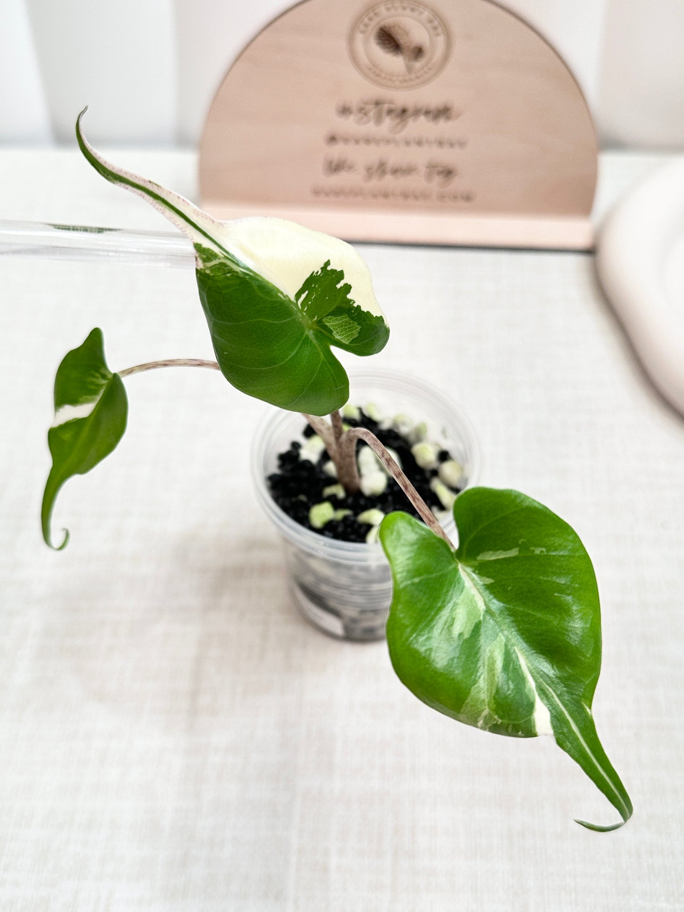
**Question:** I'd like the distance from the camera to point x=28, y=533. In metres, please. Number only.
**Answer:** 0.417

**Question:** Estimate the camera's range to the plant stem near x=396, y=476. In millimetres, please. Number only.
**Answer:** 291

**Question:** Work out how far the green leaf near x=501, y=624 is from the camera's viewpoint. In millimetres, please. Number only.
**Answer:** 271

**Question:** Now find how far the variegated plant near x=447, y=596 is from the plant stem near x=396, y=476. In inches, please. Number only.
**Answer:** 1.4

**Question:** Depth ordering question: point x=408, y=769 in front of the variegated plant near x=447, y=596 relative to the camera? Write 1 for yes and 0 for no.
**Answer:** 0

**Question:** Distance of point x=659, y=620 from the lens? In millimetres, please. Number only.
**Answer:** 392

